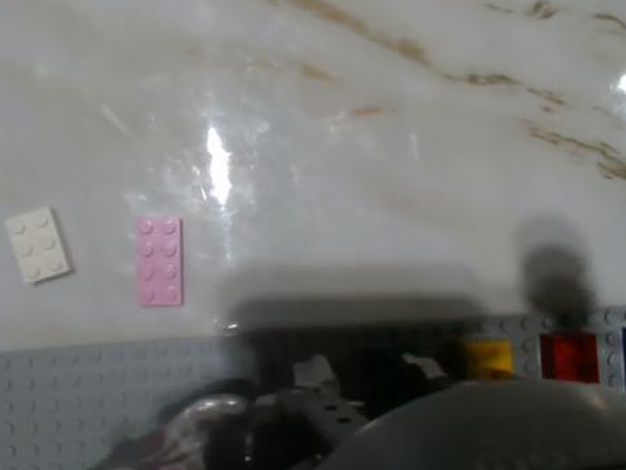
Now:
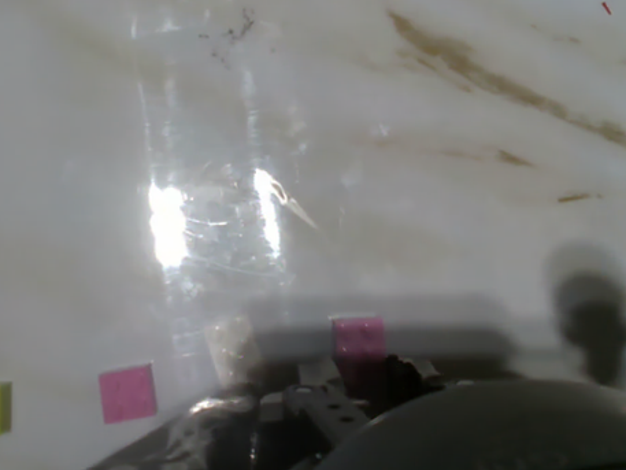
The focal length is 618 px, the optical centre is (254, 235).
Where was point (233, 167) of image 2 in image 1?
[44, 70]
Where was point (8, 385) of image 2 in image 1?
out of view
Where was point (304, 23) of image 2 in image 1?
out of view
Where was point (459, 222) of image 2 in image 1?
[260, 131]
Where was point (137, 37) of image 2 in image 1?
out of view
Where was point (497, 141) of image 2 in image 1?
[300, 55]
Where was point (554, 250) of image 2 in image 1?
[346, 159]
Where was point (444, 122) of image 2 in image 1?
[250, 34]
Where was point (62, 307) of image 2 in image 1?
out of view
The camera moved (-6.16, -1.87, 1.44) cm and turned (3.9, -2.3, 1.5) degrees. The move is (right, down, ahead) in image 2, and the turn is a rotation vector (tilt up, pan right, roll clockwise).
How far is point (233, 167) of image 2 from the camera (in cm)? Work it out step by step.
Same point in image 1: (44, 70)
Lens distortion: small
Without the rotation = (44, 70) rotated by (-3.9, 2.3, -1.5) degrees = (71, 121)
Shift in x = 71 - 233 = -162 px
Pixels from centre = 71 - 254 = -183 px
Depth = (focal length * move right - pixels from centre * move ahead) / shift = (618 * (-6.16) - (-183) * 1.44) / (-162) = (-3806.88 - (-263.52)) / (-162) = -3543.36 / (-162) = 21.9 cm
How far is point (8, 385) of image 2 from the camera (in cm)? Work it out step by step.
Same point in image 1: out of view, so can't triangulate
Depth by eye ~ 21.3 cm
